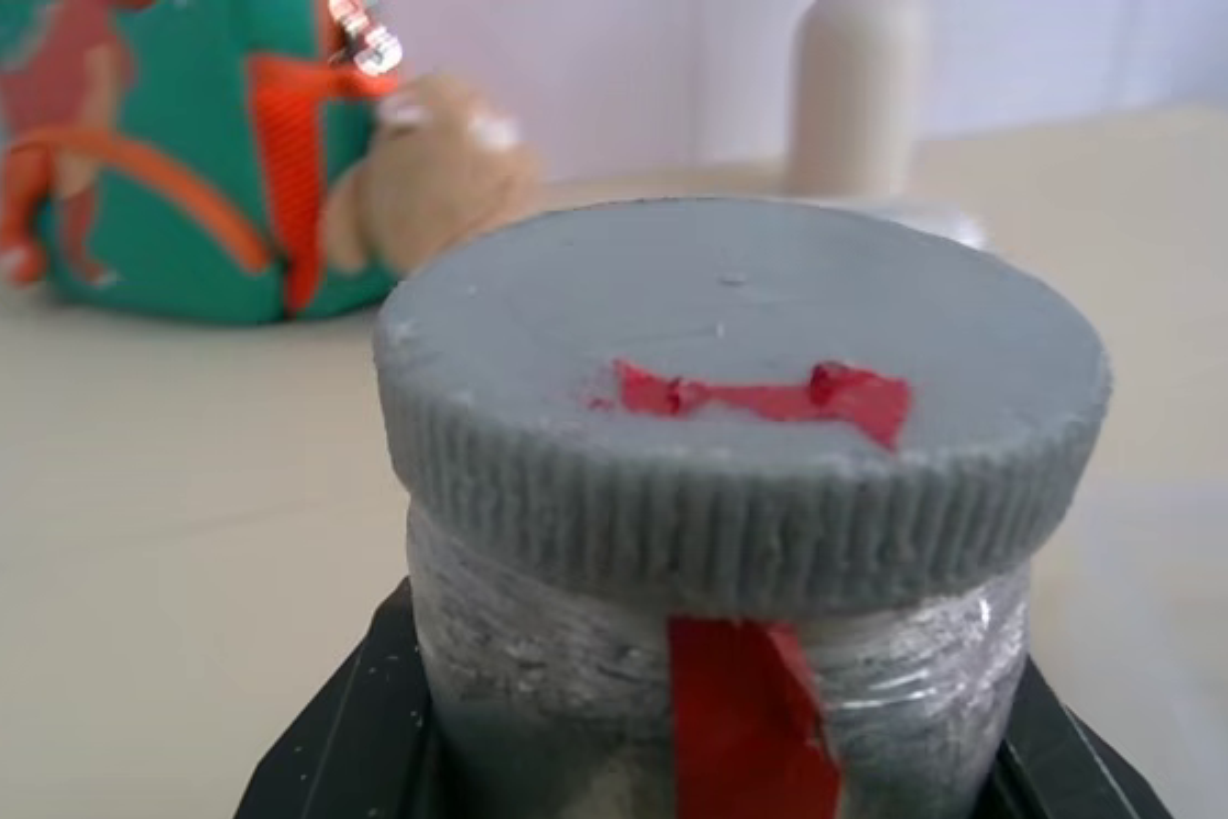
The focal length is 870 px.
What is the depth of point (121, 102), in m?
0.341
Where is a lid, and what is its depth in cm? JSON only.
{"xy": [704, 405], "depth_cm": 5.3}
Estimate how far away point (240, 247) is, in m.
0.364
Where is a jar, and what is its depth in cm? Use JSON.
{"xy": [732, 308], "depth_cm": 6.3}
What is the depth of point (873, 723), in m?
0.055
